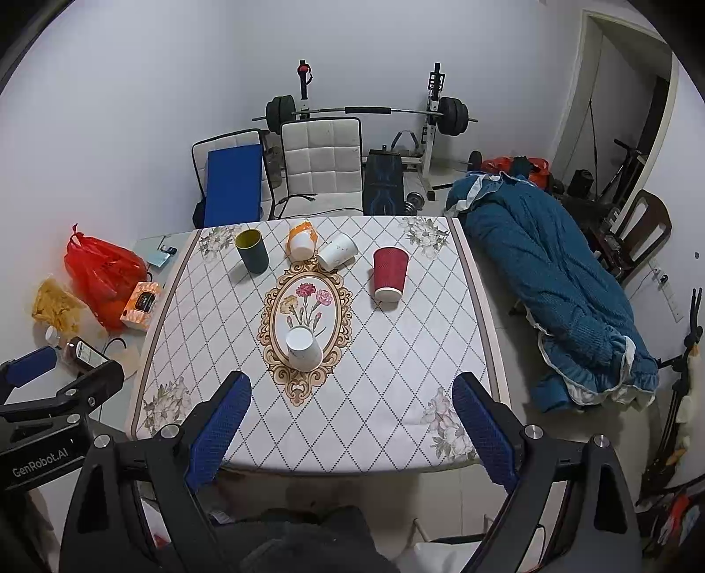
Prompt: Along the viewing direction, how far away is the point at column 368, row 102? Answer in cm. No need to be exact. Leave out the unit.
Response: 183

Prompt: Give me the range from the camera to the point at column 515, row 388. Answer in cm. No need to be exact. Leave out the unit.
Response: 117

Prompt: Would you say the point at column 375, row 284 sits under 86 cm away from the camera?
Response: Yes

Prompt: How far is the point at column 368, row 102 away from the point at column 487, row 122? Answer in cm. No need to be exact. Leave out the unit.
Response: 112

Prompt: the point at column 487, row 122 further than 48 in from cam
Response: Yes

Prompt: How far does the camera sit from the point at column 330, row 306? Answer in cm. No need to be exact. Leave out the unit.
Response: 64

